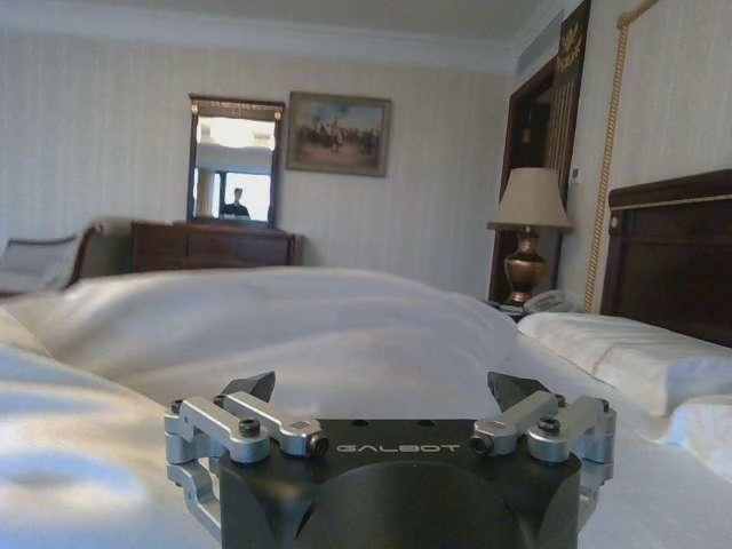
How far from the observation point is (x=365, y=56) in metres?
3.504

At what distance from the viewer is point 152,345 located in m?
0.394

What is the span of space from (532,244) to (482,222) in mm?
1313

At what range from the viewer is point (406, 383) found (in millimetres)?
470

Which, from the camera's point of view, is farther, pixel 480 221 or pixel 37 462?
pixel 480 221

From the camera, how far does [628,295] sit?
1.762 metres

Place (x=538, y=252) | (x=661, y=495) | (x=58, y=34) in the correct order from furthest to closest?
(x=58, y=34), (x=538, y=252), (x=661, y=495)

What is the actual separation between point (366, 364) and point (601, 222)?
6.501 ft

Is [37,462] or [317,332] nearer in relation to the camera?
[37,462]

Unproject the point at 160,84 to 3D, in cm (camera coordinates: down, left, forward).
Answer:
(-152.7, 157.9, 349.8)

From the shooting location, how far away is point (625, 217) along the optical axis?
178.6 cm

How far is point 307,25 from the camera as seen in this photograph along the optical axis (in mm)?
3441

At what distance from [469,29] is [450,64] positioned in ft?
0.952

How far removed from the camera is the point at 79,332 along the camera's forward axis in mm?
384

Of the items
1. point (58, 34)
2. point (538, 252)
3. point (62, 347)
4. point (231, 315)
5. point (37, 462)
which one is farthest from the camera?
point (58, 34)

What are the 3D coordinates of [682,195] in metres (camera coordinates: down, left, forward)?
(-0.276, -1.066, 1.476)

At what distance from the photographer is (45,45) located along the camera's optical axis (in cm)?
346.1

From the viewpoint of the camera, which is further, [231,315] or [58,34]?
[58,34]

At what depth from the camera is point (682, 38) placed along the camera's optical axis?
163.2 centimetres

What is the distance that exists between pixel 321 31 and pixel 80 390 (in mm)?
3790

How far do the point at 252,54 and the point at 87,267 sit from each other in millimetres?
2011

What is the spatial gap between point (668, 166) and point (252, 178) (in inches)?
109.95

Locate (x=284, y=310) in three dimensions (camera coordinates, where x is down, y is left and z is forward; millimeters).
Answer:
(34, 81, 469)
